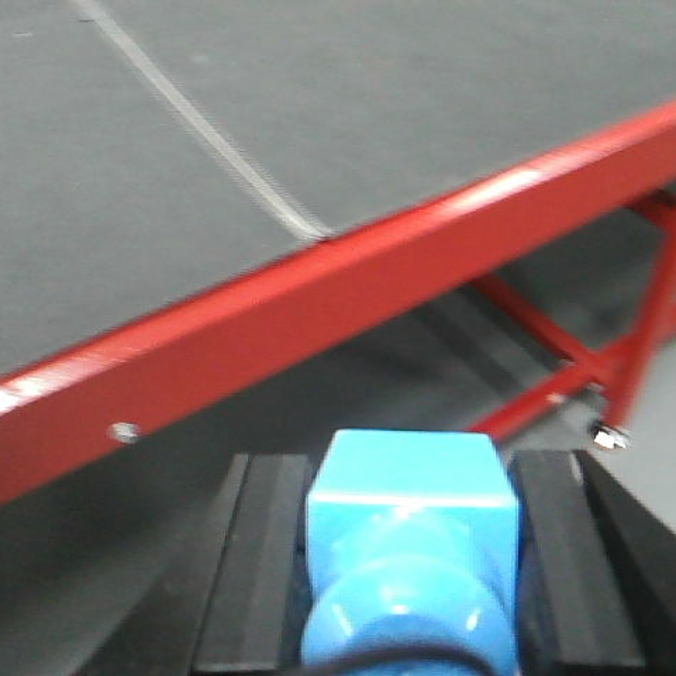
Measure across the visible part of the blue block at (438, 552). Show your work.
Physical size ≈ 3.0 cm
Opposite edges: (307, 549), (516, 555)
Size in pixels = √((516 - 307)² + (555 - 549)²) = 209 px
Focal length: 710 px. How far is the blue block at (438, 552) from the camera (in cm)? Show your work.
Depth = focal length · physical size / size in pixels = 710 · 3.0 / 209 = 10.2 cm
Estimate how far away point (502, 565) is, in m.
0.102
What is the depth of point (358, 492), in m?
0.106
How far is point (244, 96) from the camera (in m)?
0.829
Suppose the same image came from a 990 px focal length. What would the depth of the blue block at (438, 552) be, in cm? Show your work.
Depth = focal length · physical size / size in pixels = 990 · 3.0 / 209 = 14.2 cm
